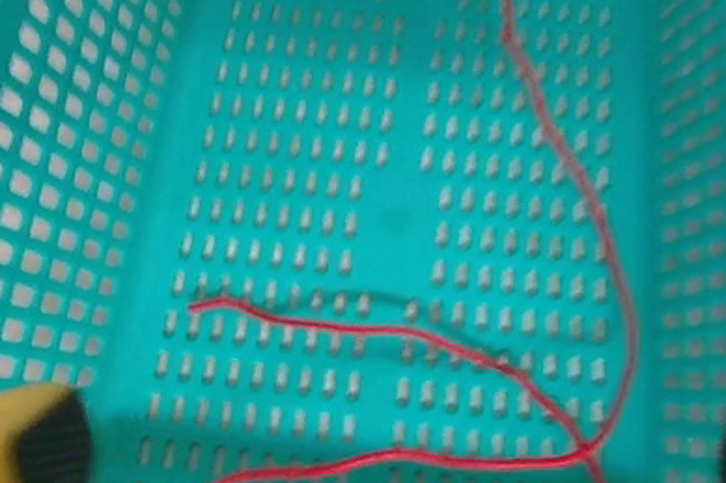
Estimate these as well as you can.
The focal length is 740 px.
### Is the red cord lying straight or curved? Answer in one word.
Curved

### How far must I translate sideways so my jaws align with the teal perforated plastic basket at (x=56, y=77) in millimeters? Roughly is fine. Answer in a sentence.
For the fingers to line up with the teal perforated plastic basket at (x=56, y=77), the hand should shift 111 millimetres left.

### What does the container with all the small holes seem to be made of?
It seems to be made of plastic.

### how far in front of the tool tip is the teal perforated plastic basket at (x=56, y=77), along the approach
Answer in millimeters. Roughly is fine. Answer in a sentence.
The axial distance from the jaws to the teal perforated plastic basket at (x=56, y=77) is 152 millimetres.

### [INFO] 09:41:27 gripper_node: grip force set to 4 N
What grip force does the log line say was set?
4 N

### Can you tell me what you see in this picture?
A red cord lies in curves and crosses over itself inside a teal perforated basket, with a yellow and black object at the lower left edge.

